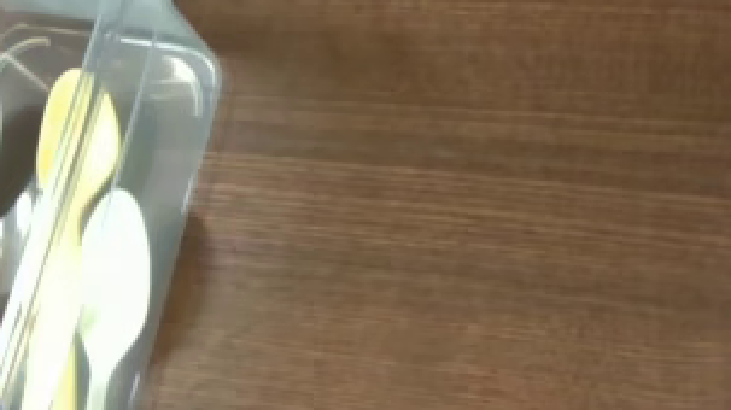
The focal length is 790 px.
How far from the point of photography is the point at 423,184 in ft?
0.949

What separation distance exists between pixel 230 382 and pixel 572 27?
0.182 m

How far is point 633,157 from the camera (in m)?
0.277

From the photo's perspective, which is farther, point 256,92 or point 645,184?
point 256,92

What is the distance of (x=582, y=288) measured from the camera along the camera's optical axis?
0.271 meters

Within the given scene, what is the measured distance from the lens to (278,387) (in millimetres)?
284

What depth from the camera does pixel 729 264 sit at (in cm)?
26.4

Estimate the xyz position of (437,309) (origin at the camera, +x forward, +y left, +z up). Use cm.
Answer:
(27.9, -2.6, -3.6)

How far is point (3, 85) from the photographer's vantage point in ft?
1.061

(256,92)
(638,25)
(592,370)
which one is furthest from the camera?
(256,92)

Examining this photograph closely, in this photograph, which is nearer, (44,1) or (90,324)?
(90,324)

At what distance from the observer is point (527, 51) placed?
293 mm

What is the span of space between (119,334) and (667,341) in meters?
0.188

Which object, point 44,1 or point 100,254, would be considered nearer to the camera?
point 100,254

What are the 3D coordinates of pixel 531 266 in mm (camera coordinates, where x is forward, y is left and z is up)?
(276, -59, -21)

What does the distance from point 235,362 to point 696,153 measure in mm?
181

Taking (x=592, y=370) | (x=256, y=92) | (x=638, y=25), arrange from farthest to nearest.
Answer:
(x=256, y=92) > (x=638, y=25) > (x=592, y=370)

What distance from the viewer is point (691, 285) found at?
26.5 cm

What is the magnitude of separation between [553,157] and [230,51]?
135 millimetres

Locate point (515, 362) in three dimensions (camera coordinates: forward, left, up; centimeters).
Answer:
(27.1, -5.1, -5.3)

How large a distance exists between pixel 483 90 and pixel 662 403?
4.91 inches

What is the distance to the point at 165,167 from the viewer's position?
0.990ft

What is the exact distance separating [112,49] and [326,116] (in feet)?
0.306
